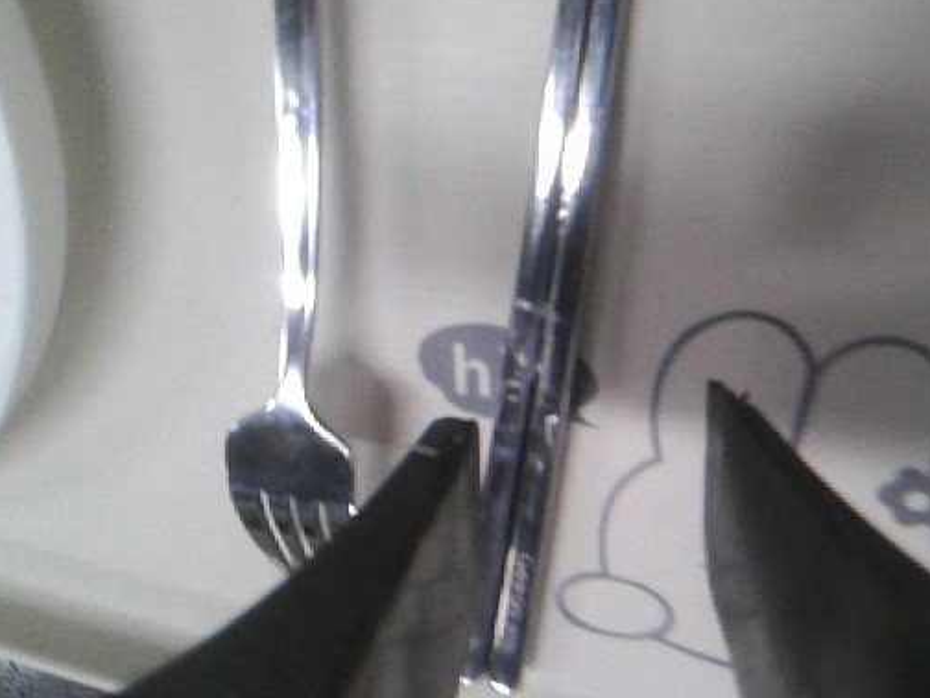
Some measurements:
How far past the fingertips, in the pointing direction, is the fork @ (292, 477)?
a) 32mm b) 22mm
a)
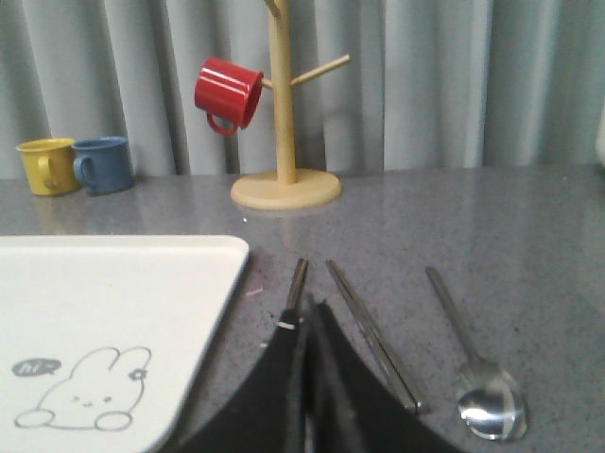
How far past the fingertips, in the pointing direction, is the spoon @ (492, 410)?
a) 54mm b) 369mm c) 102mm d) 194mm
c)
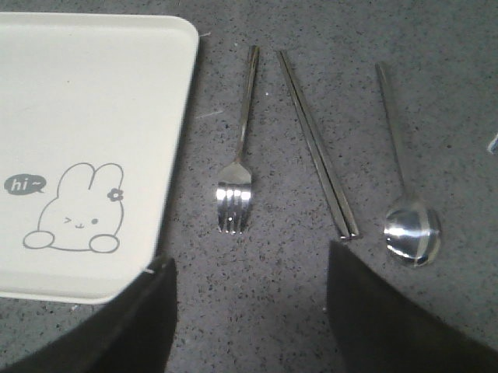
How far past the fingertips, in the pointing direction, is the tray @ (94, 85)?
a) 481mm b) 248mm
b)
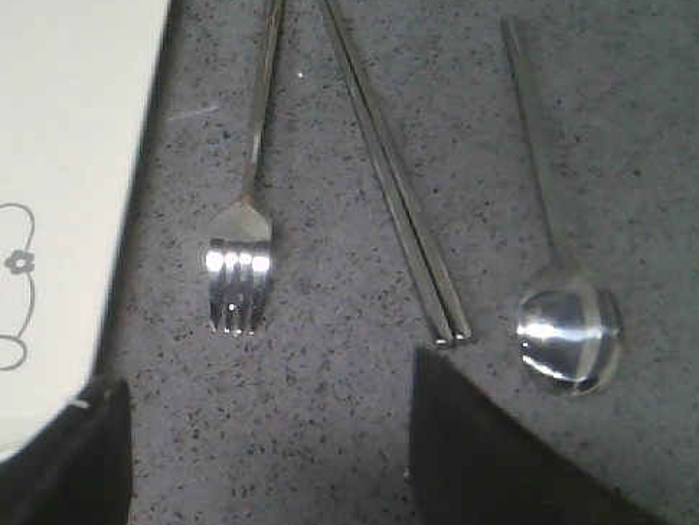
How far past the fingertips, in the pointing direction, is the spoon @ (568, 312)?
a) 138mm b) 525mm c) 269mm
a)
